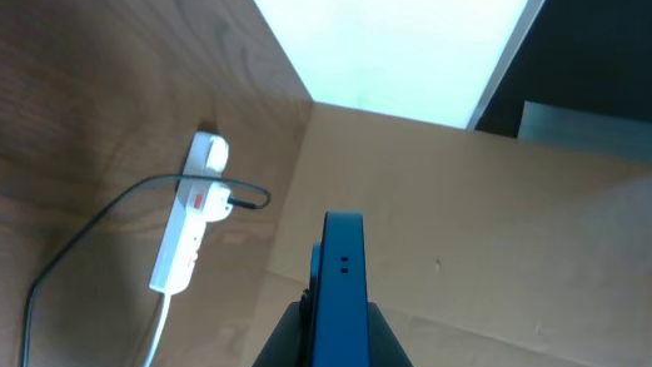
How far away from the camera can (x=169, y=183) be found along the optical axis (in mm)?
498

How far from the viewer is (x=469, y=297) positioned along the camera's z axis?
0.797 metres

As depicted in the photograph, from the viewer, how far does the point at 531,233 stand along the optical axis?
0.789m

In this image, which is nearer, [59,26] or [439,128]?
[59,26]

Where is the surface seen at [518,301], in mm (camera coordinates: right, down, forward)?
(372, 227, 773)

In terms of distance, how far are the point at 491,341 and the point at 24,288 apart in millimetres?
746

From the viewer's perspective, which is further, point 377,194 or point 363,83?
point 377,194

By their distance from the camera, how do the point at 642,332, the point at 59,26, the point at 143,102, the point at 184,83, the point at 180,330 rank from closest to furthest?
the point at 59,26 → the point at 143,102 → the point at 184,83 → the point at 180,330 → the point at 642,332

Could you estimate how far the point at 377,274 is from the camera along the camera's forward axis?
2.785ft

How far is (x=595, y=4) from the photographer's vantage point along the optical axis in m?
0.626

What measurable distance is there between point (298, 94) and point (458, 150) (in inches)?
14.13

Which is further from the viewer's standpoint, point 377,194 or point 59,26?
point 377,194

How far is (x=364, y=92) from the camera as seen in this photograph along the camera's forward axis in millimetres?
822

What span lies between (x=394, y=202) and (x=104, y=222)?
1.935 feet

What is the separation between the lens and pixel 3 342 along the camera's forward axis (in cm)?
33.1

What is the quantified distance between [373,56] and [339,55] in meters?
0.063

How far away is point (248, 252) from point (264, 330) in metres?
0.201

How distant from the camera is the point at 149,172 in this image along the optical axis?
1.498ft

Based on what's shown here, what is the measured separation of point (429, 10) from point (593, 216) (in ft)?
1.787

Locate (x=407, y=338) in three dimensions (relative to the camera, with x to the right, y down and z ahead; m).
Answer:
(0.163, 0.310, 0.810)

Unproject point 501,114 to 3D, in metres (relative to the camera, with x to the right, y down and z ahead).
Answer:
(0.377, -0.148, 0.862)

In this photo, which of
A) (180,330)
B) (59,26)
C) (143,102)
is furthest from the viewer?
(180,330)

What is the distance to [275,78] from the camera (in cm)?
73.2
